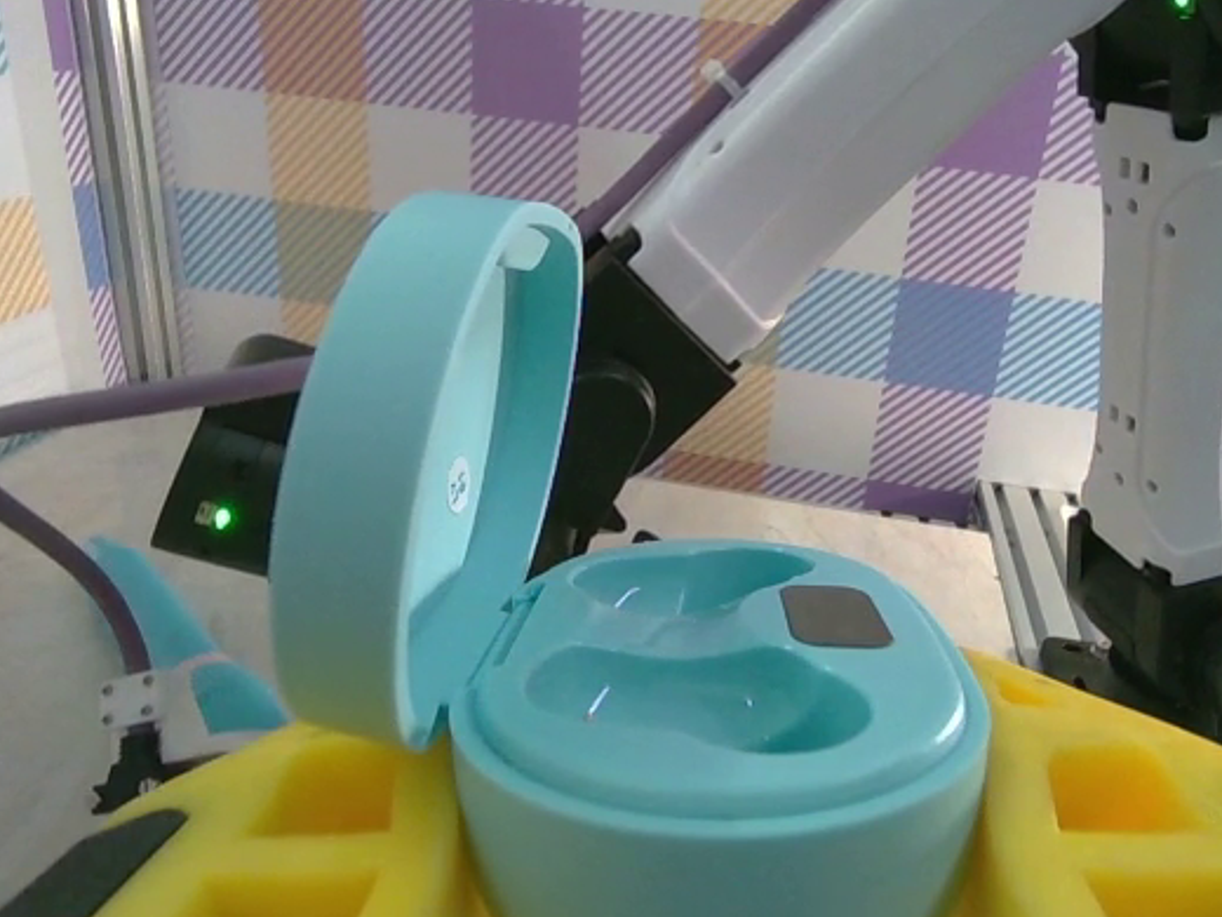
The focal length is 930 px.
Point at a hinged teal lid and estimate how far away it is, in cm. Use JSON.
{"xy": [424, 466], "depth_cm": 6.3}
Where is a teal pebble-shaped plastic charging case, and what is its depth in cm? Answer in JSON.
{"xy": [717, 701], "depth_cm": 7.6}
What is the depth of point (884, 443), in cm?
77.0
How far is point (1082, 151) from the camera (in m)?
0.672
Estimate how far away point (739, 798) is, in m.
0.062
